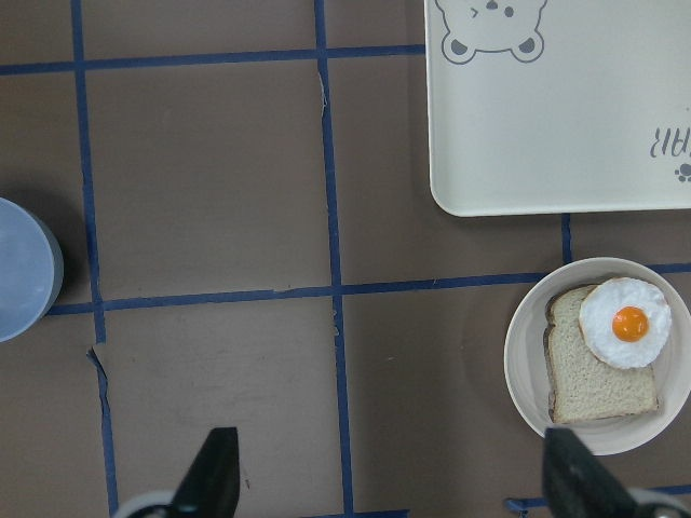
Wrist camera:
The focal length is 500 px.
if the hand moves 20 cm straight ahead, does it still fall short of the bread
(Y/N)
Y
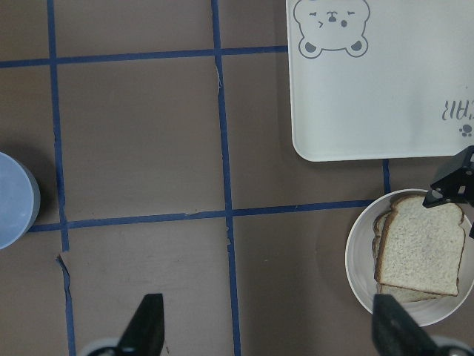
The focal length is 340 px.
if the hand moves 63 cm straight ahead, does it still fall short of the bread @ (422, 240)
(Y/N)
N
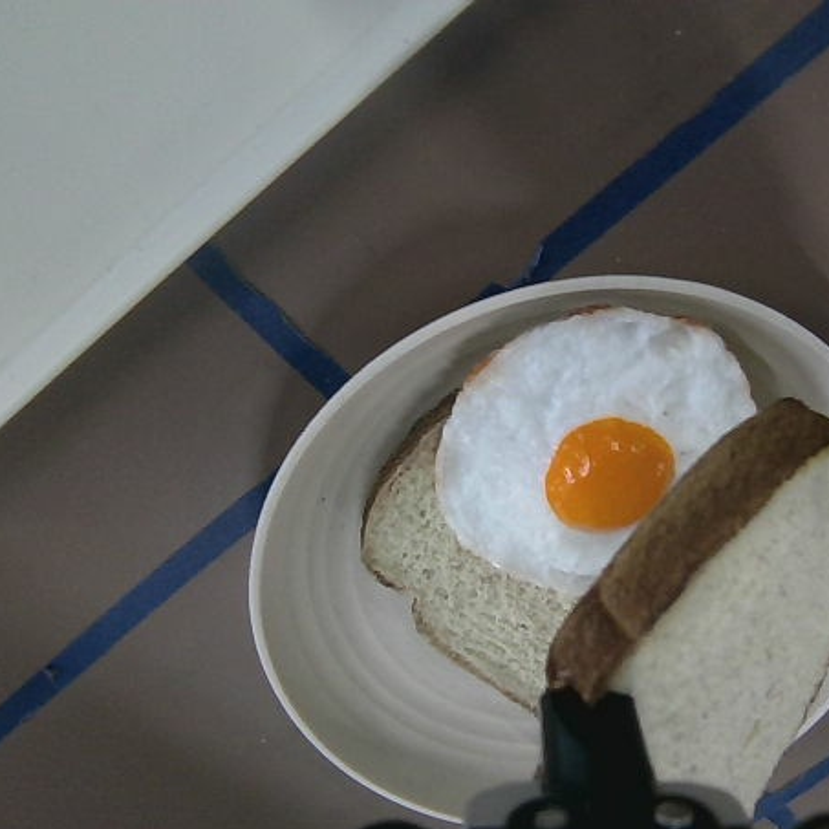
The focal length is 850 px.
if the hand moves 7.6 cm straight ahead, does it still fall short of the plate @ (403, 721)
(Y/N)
Y
